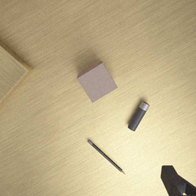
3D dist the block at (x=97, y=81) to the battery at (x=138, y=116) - 5in
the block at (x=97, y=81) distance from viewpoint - 14in
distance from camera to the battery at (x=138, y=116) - 16in
